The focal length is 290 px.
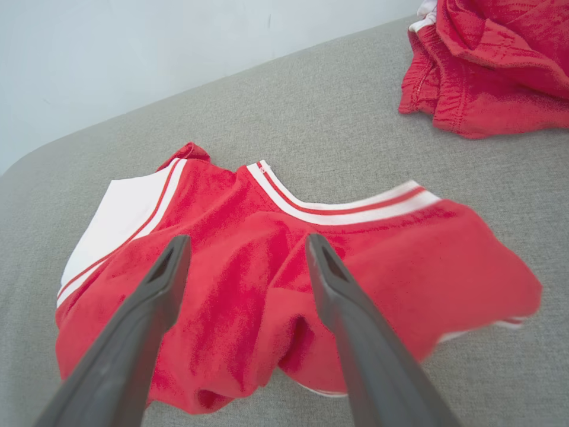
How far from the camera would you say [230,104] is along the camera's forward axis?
13.66 inches

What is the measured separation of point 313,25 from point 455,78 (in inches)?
14.69

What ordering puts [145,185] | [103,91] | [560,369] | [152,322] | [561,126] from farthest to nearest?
[103,91] → [145,185] → [561,126] → [560,369] → [152,322]

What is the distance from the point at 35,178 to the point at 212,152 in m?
0.35

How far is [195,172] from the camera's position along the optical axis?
240 mm

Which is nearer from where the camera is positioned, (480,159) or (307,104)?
(480,159)

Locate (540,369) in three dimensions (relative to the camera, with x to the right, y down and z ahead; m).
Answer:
(0.119, 0.073, 0.140)

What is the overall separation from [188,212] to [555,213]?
24.1 cm

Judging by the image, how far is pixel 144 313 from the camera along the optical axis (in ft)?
0.23

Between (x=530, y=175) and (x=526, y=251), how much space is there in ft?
0.18

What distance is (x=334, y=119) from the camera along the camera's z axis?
0.27 metres

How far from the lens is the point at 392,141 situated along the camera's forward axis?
0.23 metres

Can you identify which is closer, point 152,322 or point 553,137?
point 152,322

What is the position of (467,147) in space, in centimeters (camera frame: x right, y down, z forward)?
(12.9, -4.7, 21.4)

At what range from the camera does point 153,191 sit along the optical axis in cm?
24.9

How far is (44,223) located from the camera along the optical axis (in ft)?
1.08

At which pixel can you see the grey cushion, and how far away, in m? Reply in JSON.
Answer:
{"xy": [560, 178], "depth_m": 0.186}

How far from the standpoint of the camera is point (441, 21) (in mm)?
208
